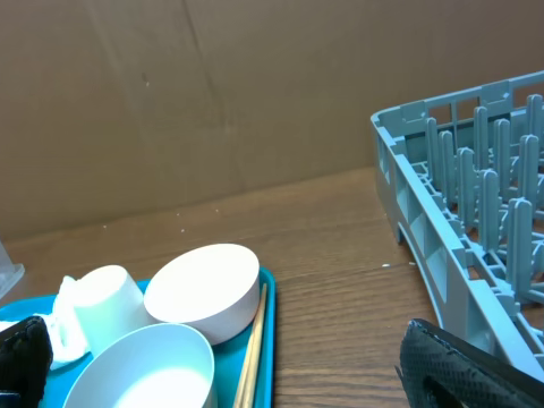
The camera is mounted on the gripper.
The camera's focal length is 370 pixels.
<question>From the gripper's fingertips, is the white cup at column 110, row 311 at most 10 cm away in a straight line? Answer yes or no.</question>
<answer>no</answer>
<question>Which sideways move, left or right, lines the gripper up with the white bowl at column 201, row 294?</question>
<answer>left</answer>
<question>Would a 30 cm forward shift leave the gripper's fingertips short of the white bowl at column 201, row 294? Answer yes or no.</question>
<answer>no</answer>
